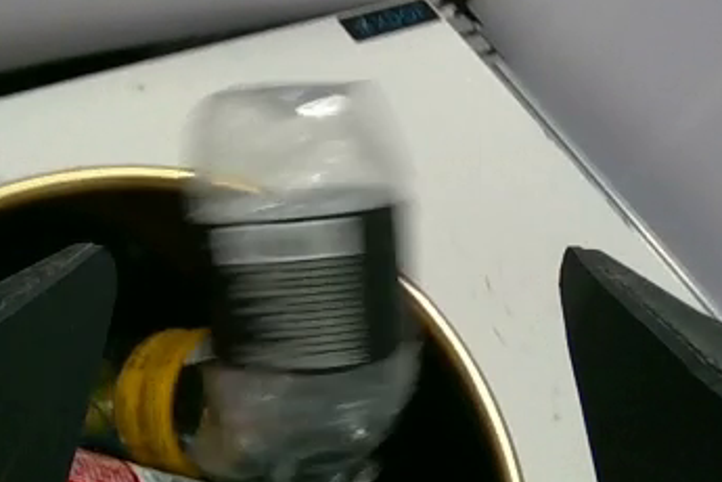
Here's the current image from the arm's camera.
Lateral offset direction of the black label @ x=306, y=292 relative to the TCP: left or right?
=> Left.
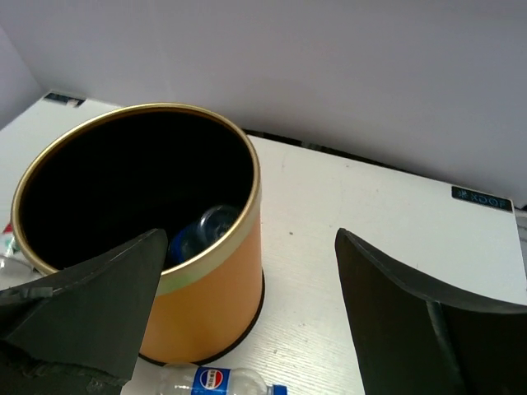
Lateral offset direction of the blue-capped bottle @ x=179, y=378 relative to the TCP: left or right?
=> Left.
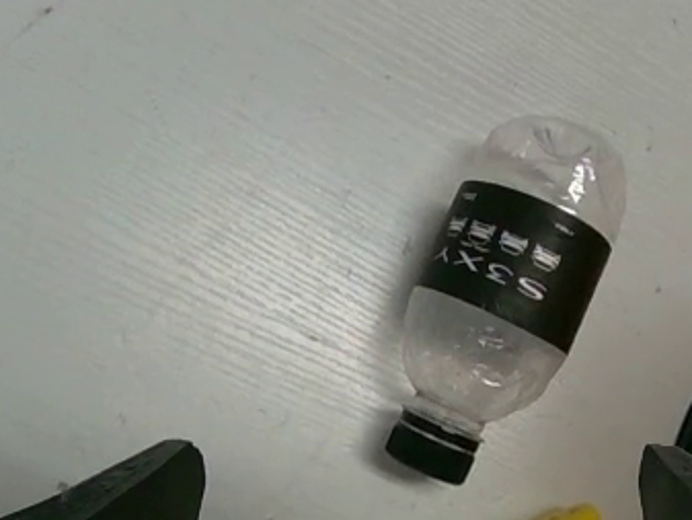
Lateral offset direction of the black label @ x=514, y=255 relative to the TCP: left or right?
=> Right.
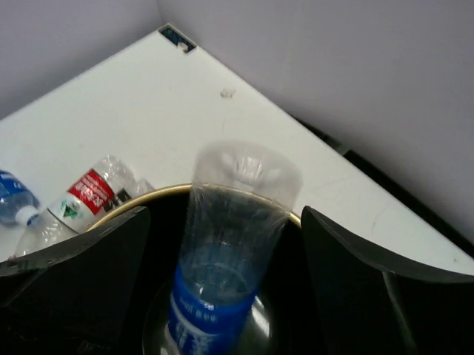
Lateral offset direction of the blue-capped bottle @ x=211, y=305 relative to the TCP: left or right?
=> Left.
